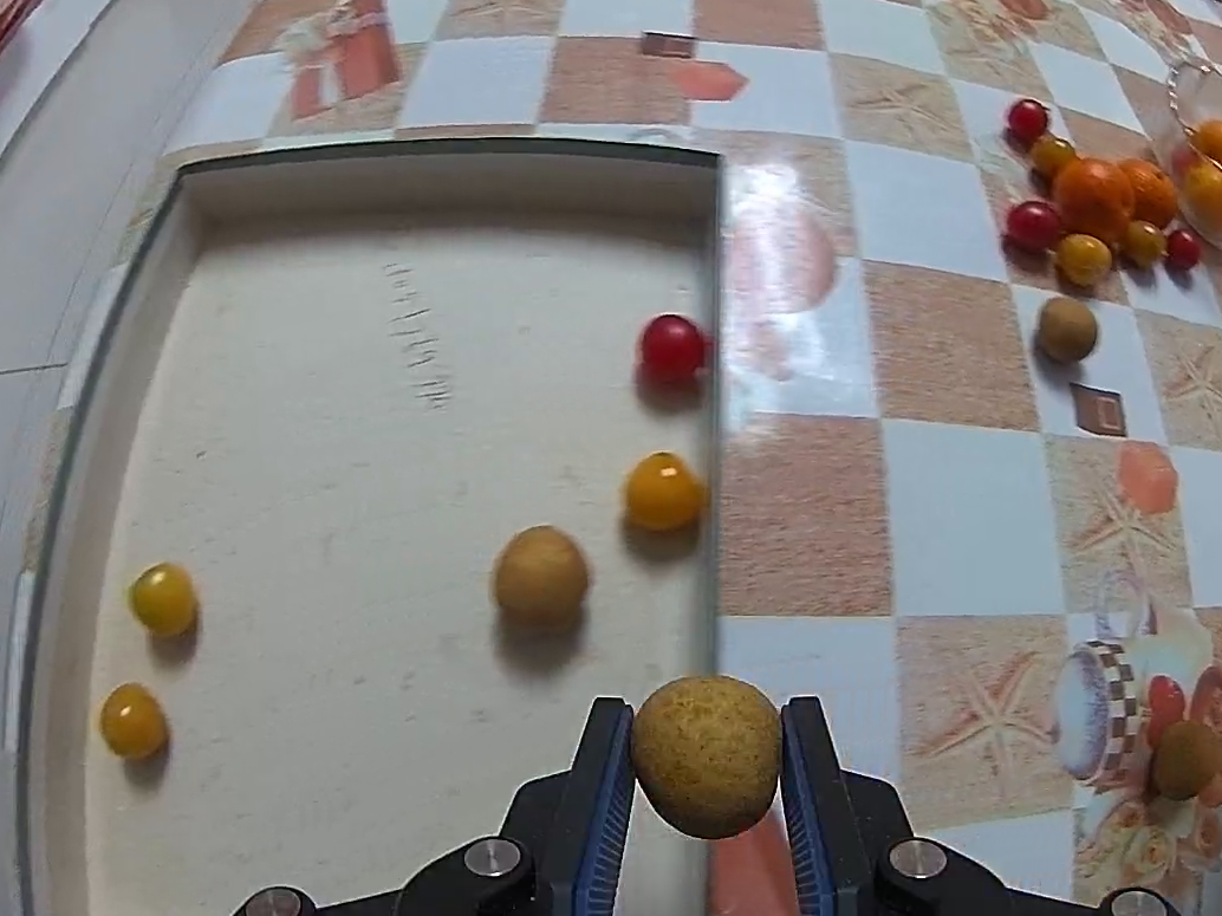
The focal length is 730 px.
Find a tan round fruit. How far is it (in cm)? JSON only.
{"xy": [703, 751], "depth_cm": 10.6}
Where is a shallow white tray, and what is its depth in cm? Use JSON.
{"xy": [362, 362], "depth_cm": 21.8}
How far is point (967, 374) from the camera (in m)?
0.248
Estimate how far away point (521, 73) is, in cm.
27.2
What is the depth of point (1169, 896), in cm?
20.1
